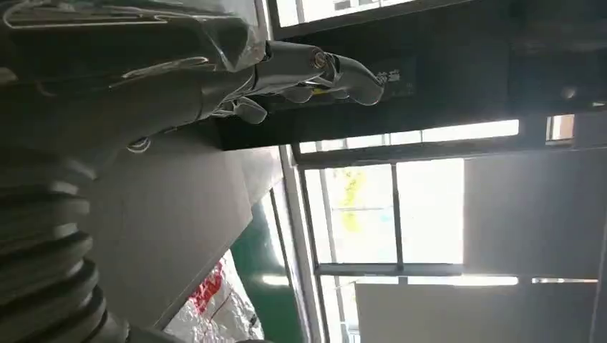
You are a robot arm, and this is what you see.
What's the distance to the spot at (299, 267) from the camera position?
Around 304.7 cm.
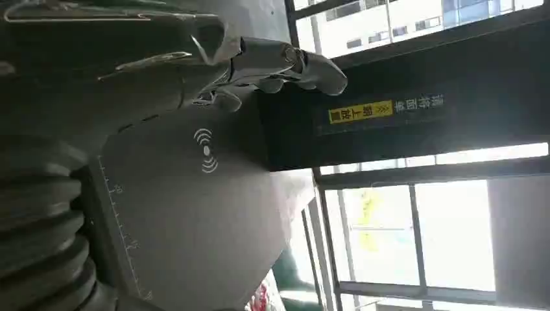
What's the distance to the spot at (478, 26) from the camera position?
Around 35.6 cm.
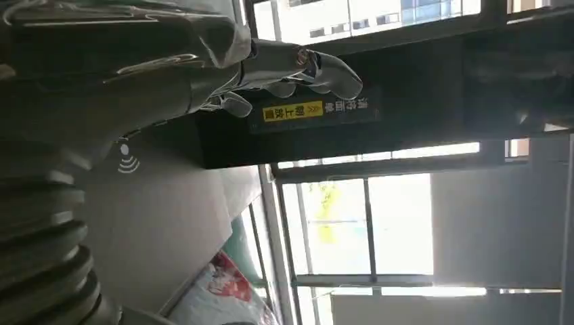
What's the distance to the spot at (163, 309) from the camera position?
Around 36.9 cm.
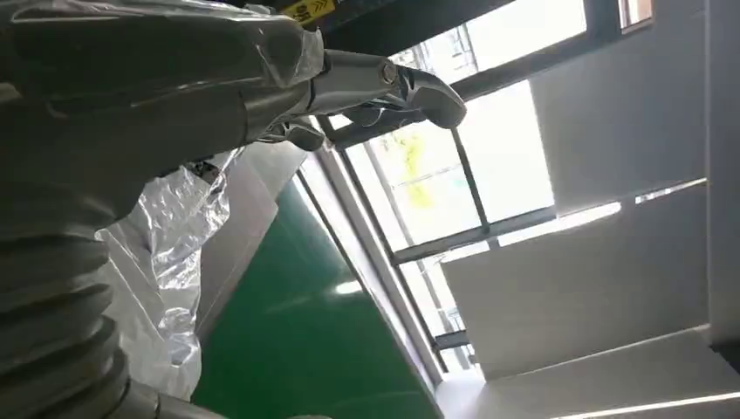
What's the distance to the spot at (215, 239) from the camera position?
Around 43.5 cm.
